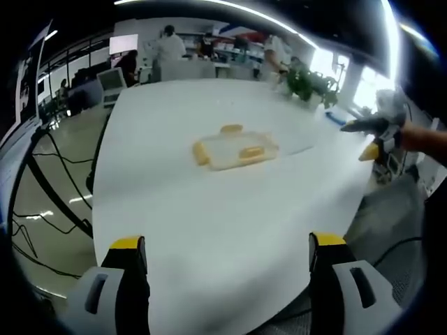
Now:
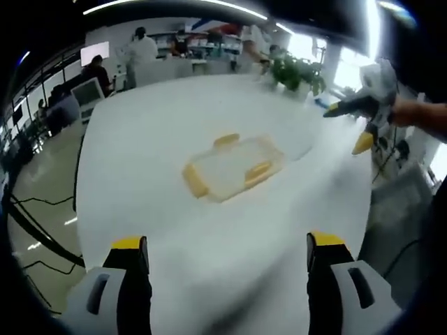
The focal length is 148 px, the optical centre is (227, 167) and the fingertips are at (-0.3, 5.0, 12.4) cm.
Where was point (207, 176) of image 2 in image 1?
[211, 151]
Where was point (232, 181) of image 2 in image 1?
[229, 158]
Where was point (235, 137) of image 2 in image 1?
[238, 128]
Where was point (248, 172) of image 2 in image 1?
[243, 150]
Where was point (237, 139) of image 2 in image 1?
[240, 129]
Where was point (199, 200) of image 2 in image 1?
[200, 166]
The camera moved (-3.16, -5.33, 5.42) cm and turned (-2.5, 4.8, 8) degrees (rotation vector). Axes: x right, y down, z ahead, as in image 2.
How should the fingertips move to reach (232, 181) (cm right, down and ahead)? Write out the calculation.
Same point in image 1: (229, 158)
Lens distortion: small
Without the rotation = (229, 158) rotated by (2.5, -4.8, -8) degrees = (215, 152)
Disparity in y = 152 - 181 = -29 px
Pixels from centre = 152 - 167 = -15 px
Depth = (focal length * move down - pixels from centre * move ahead) / disparity = (148 * (-5.33) - (-15) * 5.42) / (-29) = (-788.84 - (-81.3)) / (-29) = -707.54 / (-29) = 24.4 cm
Right of the camera: about 0.7 cm
Down from the camera: about 2.4 cm
Offset = (right, down, depth) - fingertips = (0.7, 2.4, 24.4) - (-0.3, 5.0, 12.4) = (1.0, -2.6, 12.0) cm
If I closed now, would that point be between the fingertips? no
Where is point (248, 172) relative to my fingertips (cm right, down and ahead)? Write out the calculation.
Same point in image 1: (243, 150)
Lens distortion: small
Without the rotation = (243, 150) rotated by (2.5, -4.8, -8) degrees = (228, 142)
Disparity in y = 142 - 172 = -30 px
Pixels from centre = 142 - 167 = -25 px
Depth = (focal length * move down - pixels from centre * move ahead) / disparity = (148 * (-5.33) - (-25) * 5.42) / (-30) = (-788.84 - (-135.5)) / (-30) = -653.34 / (-30) = 21.8 cm
Right of the camera = (x - centre x) * depth / focal length = (248 - 227) * 21.8 / 148 = 3.1 cm
Down from the camera = (y - centre y) * depth / focal length = (172 - 167) * 21.8 / 148 = 0.7 cm
Offset = (right, down, depth) - fingertips = (3.1, 0.7, 21.8) - (-0.3, 5.0, 12.4) = (3.4, -4.3, 9.4) cm
If I closed now, would that point be between the fingertips? no
